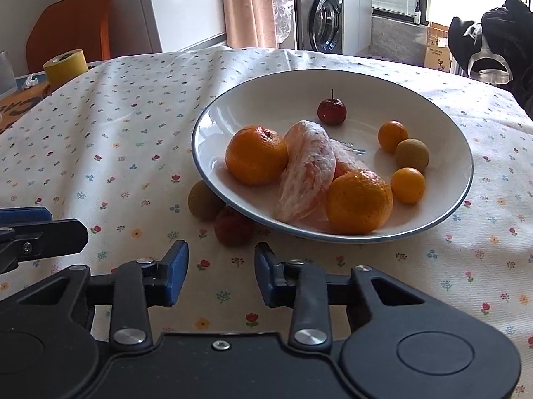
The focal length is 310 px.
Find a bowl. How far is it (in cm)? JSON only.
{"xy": [416, 98], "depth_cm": 23.1}
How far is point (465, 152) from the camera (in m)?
0.167
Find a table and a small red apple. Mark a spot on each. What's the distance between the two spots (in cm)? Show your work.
Table: at (137, 117), depth: about 34.1 cm
Small red apple: at (331, 111), depth: about 25.9 cm
Difference in the image plane: about 19.5 cm
Depth difference = 34.1 - 25.9 = 8.2 cm
Total distance = sqrt(difference in the image plane^2 + depth difference^2) = sqrt(19.5^2 + 8.2^2) = 21.2 cm
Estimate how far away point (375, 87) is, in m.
0.260
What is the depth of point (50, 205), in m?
0.240
